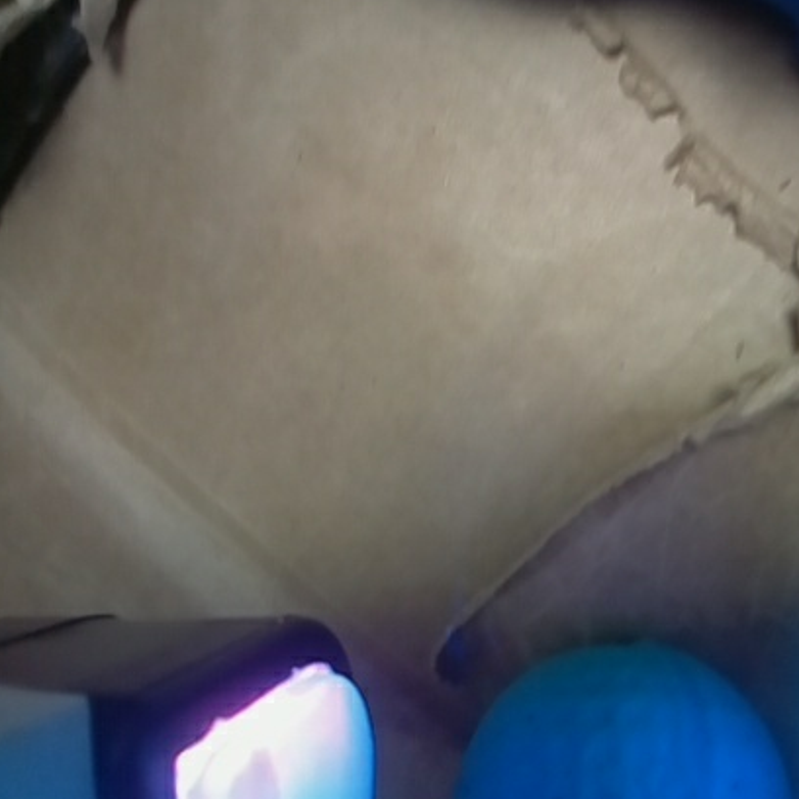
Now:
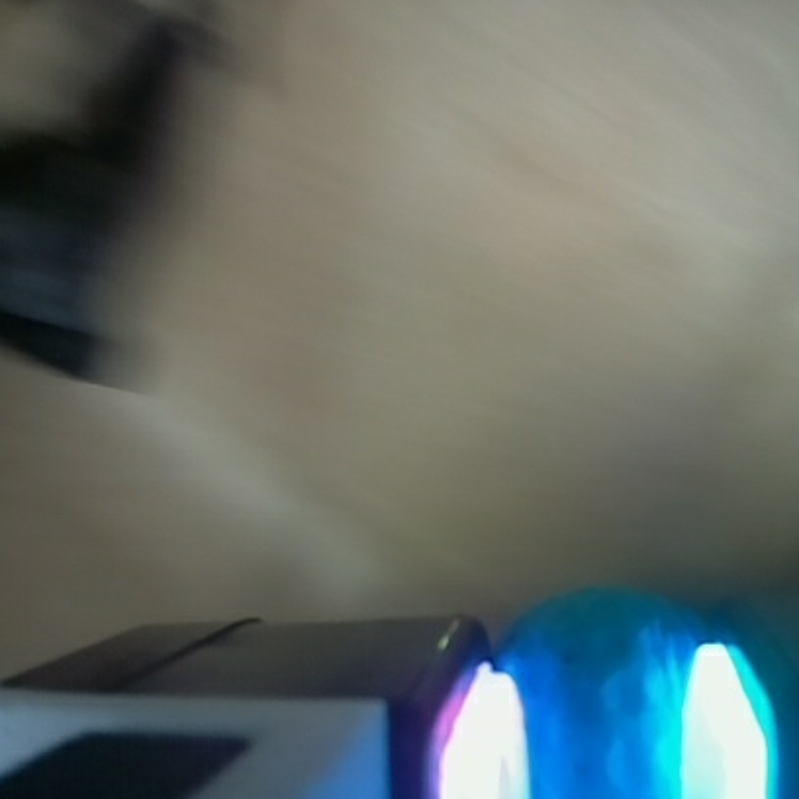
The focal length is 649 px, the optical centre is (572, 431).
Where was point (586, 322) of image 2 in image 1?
[377, 303]
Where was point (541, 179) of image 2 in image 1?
[346, 178]
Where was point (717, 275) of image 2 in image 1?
[487, 275]
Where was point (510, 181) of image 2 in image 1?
[320, 177]
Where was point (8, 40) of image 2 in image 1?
out of view
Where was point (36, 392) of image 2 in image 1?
out of view
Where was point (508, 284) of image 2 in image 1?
[313, 265]
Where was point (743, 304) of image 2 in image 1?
[507, 302]
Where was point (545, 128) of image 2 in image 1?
[352, 135]
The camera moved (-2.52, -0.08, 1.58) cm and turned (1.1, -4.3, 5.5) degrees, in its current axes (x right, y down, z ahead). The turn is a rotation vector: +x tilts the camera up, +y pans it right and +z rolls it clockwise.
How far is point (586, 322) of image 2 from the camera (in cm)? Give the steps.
Same point in image 1: (377, 303)
Lens distortion: small
With the camera's turn undone = (377, 303) rotated by (-1.1, 4.3, -5.5) degrees = (419, 335)
Shift in x = 419 − 586 = -167 px
Pixels from centre = 419 − 572 = -153 px
Depth = (focal length × move right − pixels from centre × move ahead) ÷ shift = (649 × (-2.52) − (-153) × 1.58) ÷ (-167) = (-1635.48 − (-241.74)) ÷ (-167) = -1393.74 ÷ (-167) = 8.3 cm
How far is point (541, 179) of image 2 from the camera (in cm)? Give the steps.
Same point in image 1: (346, 178)
Lens distortion: small
With the camera's turn undone = (346, 178) rotated by (-1.1, 4.3, -5.5) degrees = (379, 218)
Shift in x = 379 − 541 = -162 px
Pixels from centre = 379 − 572 = -193 px
Depth = (focal length × move right − pixels from centre × move ahead) ÷ shift = (649 × (-2.52) − (-193) × 1.58) ÷ (-162) = (-1635.48 − (-304.94)) ÷ (-162) = -1330.54 ÷ (-162) = 8.2 cm
